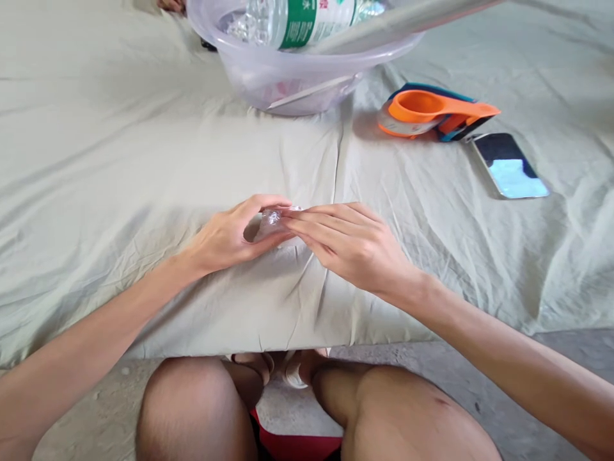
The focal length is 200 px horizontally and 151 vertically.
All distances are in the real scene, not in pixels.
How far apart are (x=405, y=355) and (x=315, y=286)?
774 mm

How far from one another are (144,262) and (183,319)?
0.364 feet

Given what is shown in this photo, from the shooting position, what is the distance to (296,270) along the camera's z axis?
280mm

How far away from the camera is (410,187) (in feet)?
1.253

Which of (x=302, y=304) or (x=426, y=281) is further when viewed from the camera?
(x=302, y=304)

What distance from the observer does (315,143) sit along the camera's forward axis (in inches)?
14.37

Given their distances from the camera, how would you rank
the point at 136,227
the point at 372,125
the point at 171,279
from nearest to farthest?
the point at 171,279, the point at 136,227, the point at 372,125

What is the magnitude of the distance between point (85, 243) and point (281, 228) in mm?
272

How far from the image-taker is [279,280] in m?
0.268

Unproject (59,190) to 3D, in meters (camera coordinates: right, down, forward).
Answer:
(-0.365, -0.081, 0.216)

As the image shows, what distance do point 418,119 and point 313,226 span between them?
325 millimetres

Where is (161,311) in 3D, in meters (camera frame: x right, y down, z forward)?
(-0.179, 0.135, 0.214)

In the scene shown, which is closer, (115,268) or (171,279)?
(171,279)

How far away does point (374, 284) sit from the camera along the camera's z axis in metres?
0.216

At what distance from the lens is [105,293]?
0.199 meters

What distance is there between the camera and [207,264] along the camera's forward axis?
0.666 ft

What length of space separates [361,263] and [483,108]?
0.406 metres

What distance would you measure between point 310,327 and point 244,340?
0.085 m

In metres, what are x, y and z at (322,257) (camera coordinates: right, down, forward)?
(0.014, 0.037, 0.222)

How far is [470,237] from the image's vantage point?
379mm

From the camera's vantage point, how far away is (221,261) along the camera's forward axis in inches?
8.13

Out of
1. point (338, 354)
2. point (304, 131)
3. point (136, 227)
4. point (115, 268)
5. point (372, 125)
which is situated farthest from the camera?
point (338, 354)
